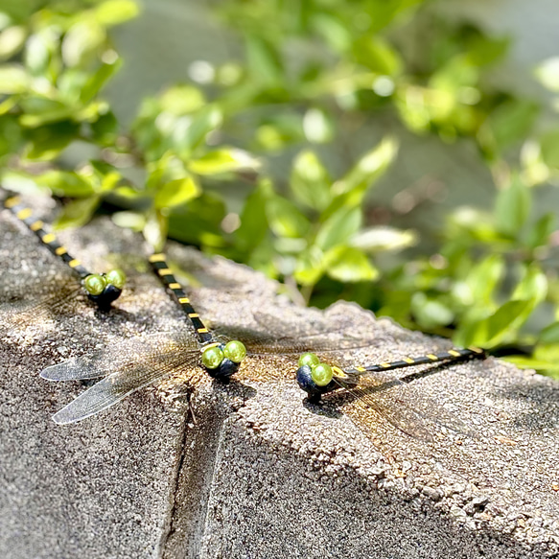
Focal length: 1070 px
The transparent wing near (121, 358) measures 1.0 cm across.
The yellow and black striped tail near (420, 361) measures 0.3 cm across.
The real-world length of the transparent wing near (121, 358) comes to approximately 5.4 cm.
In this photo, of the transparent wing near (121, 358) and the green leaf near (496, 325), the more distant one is the green leaf.
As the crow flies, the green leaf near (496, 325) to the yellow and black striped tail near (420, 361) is 5.1 cm.
